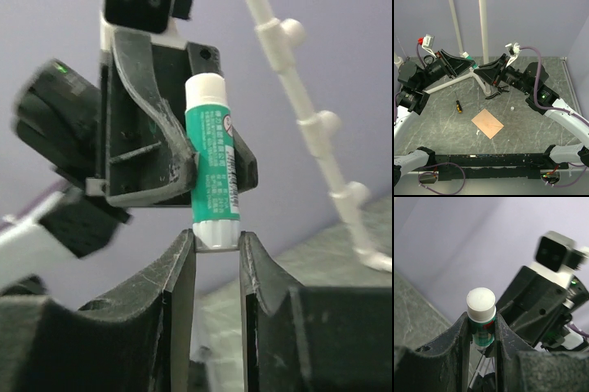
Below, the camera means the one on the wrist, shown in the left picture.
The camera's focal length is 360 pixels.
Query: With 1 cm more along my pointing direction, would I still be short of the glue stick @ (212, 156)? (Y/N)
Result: Y
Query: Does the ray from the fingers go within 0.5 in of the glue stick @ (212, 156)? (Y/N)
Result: N
